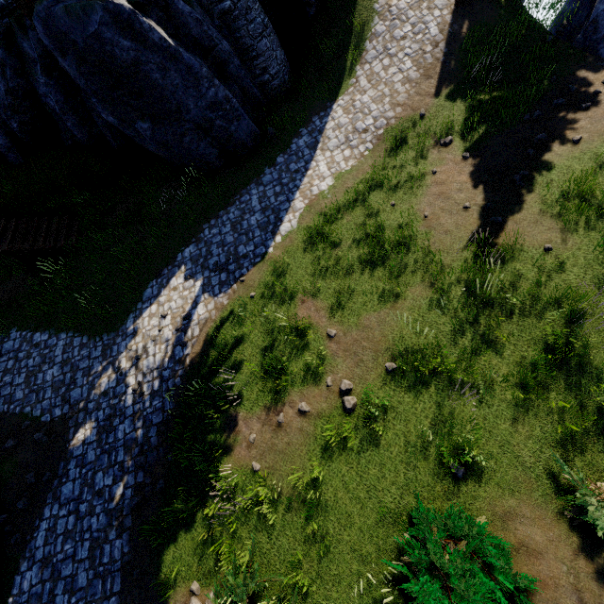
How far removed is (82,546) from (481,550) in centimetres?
917

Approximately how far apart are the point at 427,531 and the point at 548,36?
1508 centimetres

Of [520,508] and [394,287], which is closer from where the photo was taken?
[520,508]

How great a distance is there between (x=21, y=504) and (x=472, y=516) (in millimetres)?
11550

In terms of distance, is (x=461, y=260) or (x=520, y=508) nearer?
(x=520, y=508)

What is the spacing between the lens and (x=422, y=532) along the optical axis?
5328 millimetres

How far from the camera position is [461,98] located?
1010 cm

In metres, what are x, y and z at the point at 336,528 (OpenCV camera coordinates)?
(0.70, 4.63, 6.16)

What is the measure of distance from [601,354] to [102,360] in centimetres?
1333

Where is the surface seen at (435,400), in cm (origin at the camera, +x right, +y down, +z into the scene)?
(293, 216, 662)

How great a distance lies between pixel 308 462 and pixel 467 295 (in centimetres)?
548

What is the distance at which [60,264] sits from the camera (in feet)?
41.7

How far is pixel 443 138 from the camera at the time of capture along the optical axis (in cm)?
977

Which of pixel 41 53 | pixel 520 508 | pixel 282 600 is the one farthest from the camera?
pixel 41 53

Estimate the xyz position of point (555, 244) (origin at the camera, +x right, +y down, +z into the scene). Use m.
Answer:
(5.94, -1.34, 7.07)

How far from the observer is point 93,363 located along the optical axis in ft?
33.5

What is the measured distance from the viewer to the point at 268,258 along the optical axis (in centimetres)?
990

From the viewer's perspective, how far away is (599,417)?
5566 mm

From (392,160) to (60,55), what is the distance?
1096 cm

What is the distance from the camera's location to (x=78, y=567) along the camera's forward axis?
7434mm

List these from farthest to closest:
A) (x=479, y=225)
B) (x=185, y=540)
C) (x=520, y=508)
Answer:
(x=479, y=225), (x=185, y=540), (x=520, y=508)

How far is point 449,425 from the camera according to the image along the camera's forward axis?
6.22m

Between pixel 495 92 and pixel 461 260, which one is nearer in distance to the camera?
pixel 461 260
